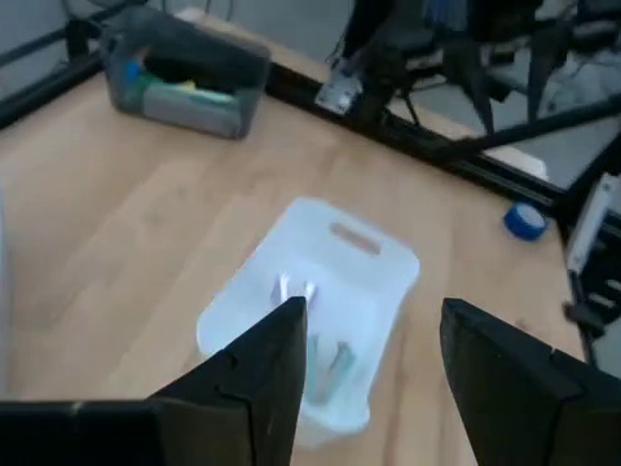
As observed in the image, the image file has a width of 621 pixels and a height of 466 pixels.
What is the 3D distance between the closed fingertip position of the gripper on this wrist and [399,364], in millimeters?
332

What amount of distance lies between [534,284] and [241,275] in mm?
417

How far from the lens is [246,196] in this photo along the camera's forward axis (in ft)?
1.696

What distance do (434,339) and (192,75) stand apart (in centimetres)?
46.1

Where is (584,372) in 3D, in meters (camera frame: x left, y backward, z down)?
(-0.044, -0.064, 0.022)

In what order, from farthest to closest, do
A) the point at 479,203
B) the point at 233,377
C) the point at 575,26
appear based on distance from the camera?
the point at 479,203 > the point at 575,26 > the point at 233,377

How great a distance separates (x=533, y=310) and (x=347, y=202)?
27.6cm

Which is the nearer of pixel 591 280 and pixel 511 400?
pixel 511 400

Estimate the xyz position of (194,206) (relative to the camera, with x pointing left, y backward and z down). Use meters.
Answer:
(0.131, -0.483, -0.030)

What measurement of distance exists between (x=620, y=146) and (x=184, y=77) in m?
0.617

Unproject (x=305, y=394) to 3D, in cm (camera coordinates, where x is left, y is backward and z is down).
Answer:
(0.4, -36.1, 14.0)

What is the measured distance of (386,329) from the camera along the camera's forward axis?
408mm

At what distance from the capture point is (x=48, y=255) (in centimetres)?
39.7

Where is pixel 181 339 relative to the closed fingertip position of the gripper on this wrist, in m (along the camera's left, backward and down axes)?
(0.129, -0.266, 0.074)

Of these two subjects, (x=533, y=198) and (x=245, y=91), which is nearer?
(x=245, y=91)

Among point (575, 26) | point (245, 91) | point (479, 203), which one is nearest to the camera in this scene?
point (575, 26)

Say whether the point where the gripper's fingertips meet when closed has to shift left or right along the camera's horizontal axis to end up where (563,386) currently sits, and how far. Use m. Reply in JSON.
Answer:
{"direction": "right", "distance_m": 0.022}

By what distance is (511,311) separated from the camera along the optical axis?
503 millimetres

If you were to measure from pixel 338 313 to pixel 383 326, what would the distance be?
1.90 inches

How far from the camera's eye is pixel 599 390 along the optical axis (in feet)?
0.190

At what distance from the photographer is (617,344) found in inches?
72.32

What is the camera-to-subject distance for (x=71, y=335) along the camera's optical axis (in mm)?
354

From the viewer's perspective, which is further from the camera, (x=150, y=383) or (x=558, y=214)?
(x=558, y=214)

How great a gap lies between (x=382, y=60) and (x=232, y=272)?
385 mm

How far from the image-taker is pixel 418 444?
0.363 meters

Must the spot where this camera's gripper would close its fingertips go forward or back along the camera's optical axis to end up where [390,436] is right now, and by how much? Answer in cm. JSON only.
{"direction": "forward", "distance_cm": 25.4}

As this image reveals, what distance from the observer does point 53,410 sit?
0.036m
